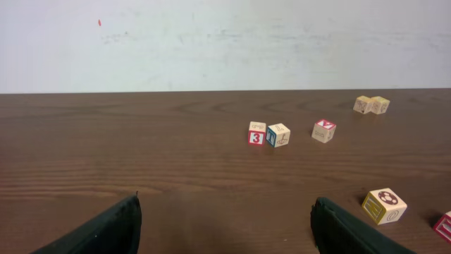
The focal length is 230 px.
How far does the hand have to reach forward to get level with the football block at (x=384, y=205)?
13.3 centimetres
On which side, left or right, of the fingers is the football block at (x=384, y=205)?
Right
